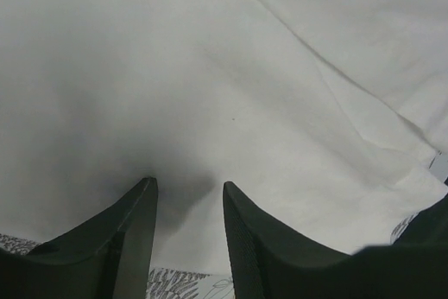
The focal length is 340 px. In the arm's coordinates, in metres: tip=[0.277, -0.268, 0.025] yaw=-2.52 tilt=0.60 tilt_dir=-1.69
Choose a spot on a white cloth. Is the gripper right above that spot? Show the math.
White cloth: at (91, 65)
Going straight down, the gripper lands at: (179, 178)
Offset right in the image ≈ -0.033 m
Offset up in the image ≈ 0.055 m
Image right, in the arm's axes = (cos(yaw), sin(yaw)) = (cos(-2.52), sin(-2.52)) = (-0.813, -0.582)
Image up, in the arm's axes = (-sin(yaw), cos(yaw)) = (0.582, -0.813)
Move = offset right × image right + offset up × image up = -0.033 × (-0.813, -0.582) + 0.055 × (0.582, -0.813) = (0.059, -0.026) m
Target = tip + move = (0.277, -0.268) + (0.059, -0.026) = (0.336, -0.294) m
Distance to move = √(0.059² + (-0.026)²) = 0.064 m
Lined up (within 0.02 m)? 0.064 ≥ 0.02, so no
